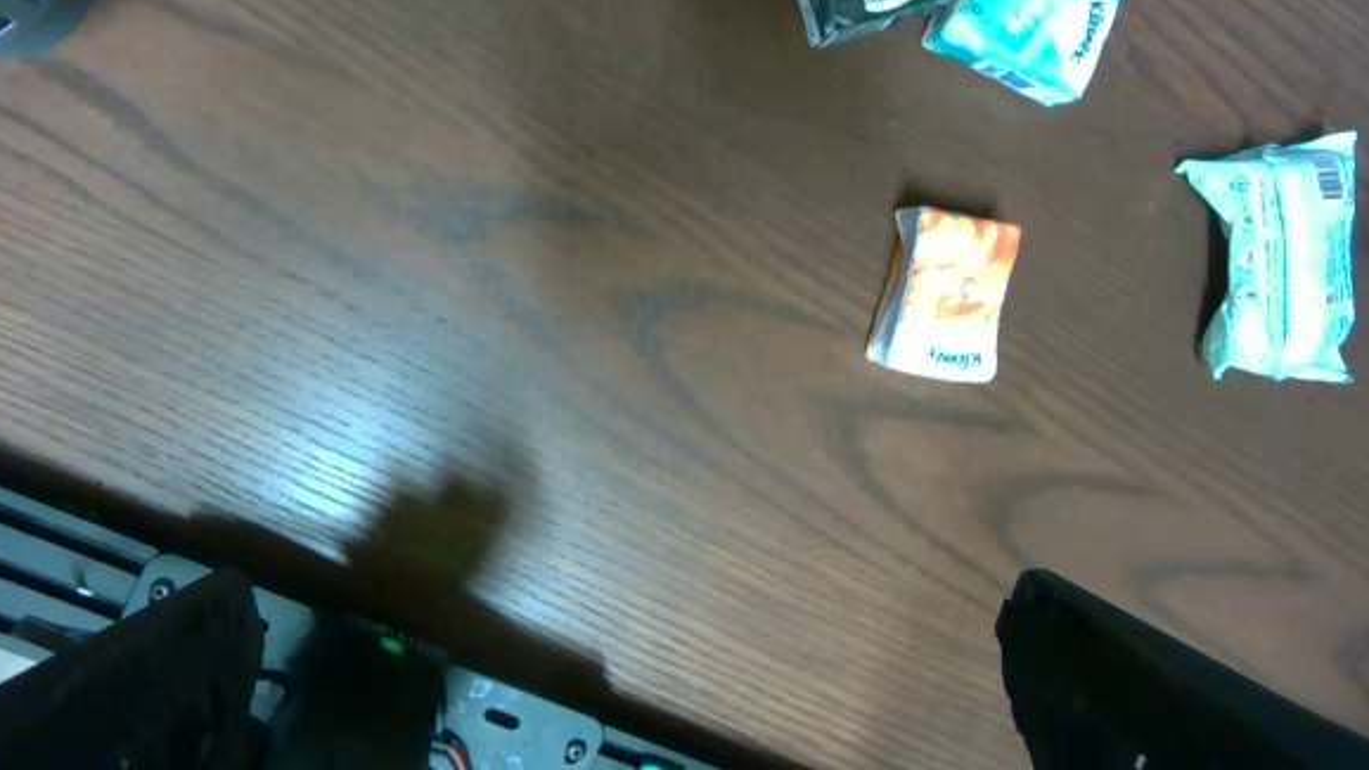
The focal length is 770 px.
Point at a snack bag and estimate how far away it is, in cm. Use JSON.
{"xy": [958, 252], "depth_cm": 33.6}
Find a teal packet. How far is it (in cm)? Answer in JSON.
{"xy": [1026, 22], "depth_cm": 33.7}
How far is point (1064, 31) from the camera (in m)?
0.341
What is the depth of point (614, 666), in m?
0.358
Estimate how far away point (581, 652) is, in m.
0.355
